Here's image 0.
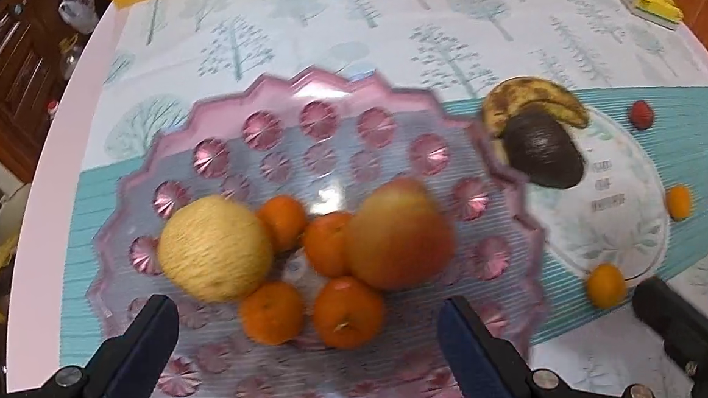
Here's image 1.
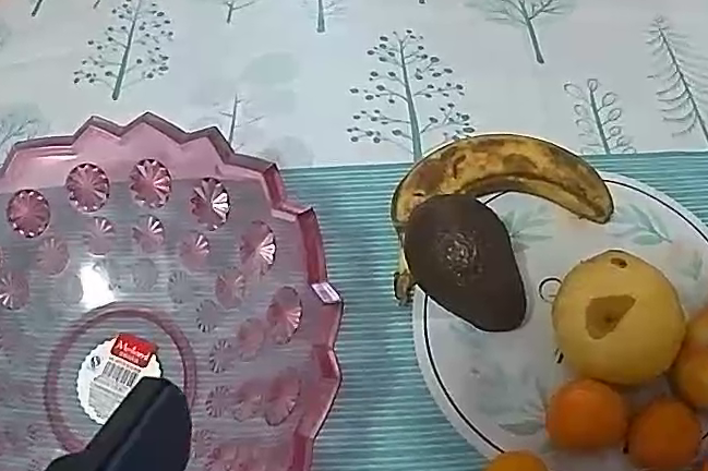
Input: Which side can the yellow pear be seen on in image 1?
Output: Right.
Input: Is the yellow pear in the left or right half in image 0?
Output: Left.
